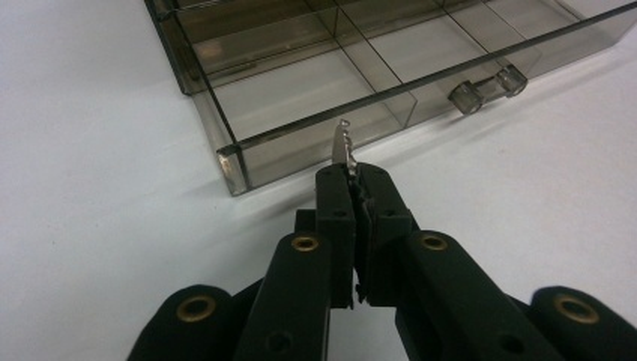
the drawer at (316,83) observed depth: 15.8 centimeters
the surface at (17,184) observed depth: 12.5 centimeters
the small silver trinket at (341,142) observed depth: 10.9 centimeters
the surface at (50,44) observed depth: 16.8 centimeters
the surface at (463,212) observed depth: 12.6 centimeters
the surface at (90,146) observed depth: 13.6 centimeters
